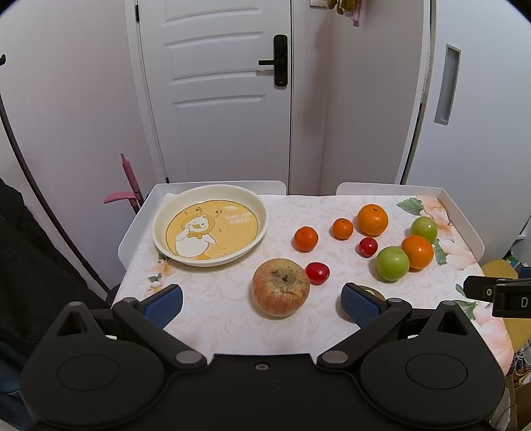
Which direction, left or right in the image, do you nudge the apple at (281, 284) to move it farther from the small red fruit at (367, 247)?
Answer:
left
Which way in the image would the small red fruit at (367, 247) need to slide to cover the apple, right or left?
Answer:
left
